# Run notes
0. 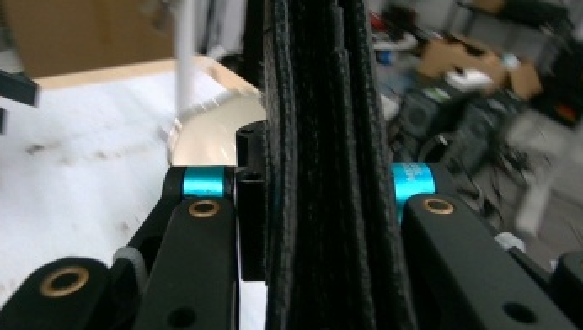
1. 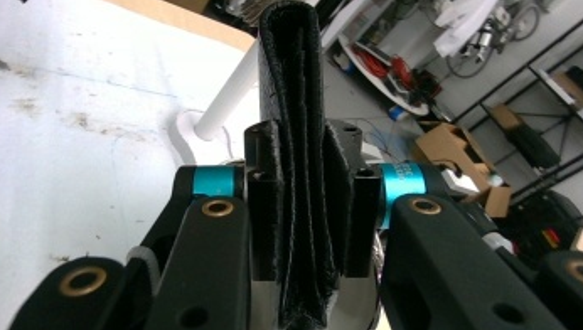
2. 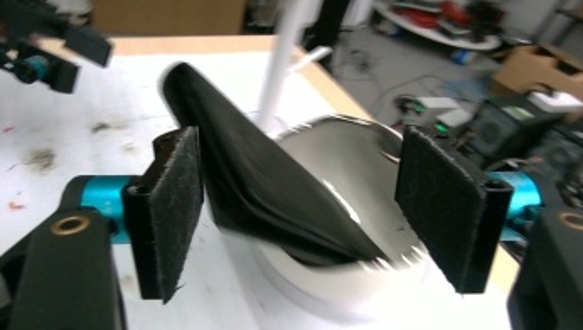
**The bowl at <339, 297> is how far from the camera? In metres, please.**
~0.27 m.

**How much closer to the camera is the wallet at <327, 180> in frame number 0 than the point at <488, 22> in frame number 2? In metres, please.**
2.77 m.

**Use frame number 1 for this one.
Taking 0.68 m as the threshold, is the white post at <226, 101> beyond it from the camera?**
No.

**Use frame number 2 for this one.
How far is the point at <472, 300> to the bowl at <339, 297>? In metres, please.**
~0.13 m.

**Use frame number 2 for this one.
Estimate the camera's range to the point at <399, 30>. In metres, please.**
~2.89 m.

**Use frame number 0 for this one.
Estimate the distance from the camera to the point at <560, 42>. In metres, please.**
~2.40 m.

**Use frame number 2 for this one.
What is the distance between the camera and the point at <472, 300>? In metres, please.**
~0.32 m.

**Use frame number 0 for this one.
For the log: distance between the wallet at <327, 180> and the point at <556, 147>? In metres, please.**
~2.24 m.

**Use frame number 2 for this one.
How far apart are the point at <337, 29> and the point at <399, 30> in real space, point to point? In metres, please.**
~1.78 m.

